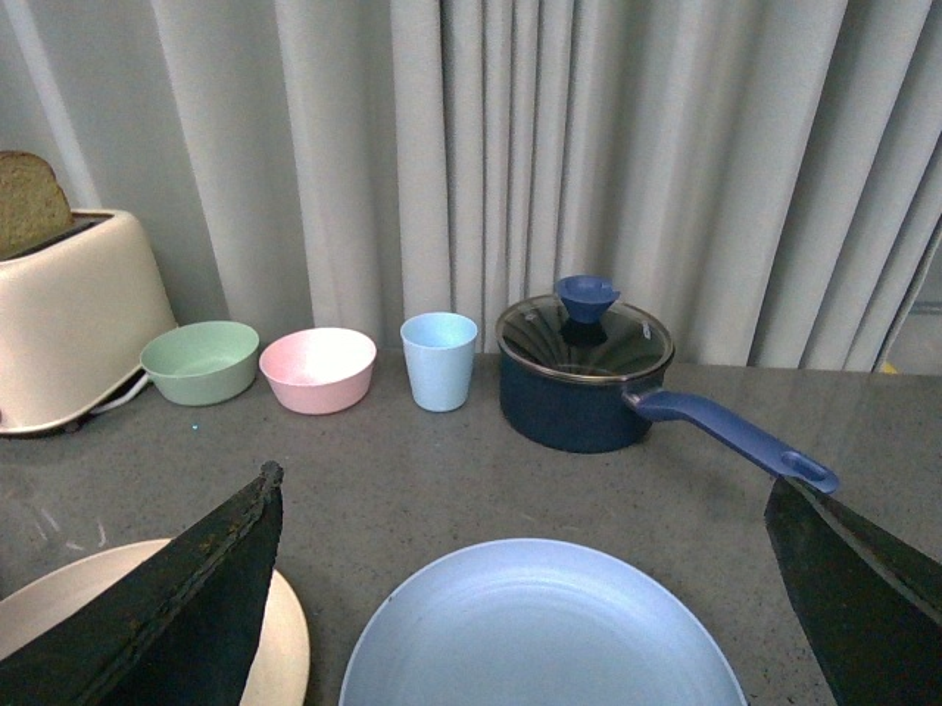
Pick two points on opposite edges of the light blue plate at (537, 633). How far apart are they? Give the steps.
Real span ≈ 20.3 cm
Opposite edges: (370, 622), (698, 622)
Span in pixels = 698 - 370 = 328 px
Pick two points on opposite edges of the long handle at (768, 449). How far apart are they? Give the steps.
Real span ≈ 16.4 cm
Opposite edges: (642, 393), (838, 481)
Span in pixels = √((838 - 642)² + (481 - 393)²) = 215 px
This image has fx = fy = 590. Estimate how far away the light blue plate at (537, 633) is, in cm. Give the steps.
Depth = focal length · real span / span in pixels = 590 · 20.3 / 328 = 36.5 cm
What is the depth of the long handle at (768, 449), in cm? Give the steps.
Depth = focal length · real span / span in pixels = 590 · 16.4 / 215 = 45.0 cm
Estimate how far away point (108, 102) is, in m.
0.606
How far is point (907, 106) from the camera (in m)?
0.523
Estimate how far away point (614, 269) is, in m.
0.667
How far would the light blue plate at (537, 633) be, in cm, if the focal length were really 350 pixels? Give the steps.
Depth = focal length · real span / span in pixels = 350 · 20.3 / 328 = 21.7 cm
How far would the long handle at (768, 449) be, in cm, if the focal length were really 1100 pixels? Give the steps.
Depth = focal length · real span / span in pixels = 1100 · 16.4 / 215 = 83.9 cm
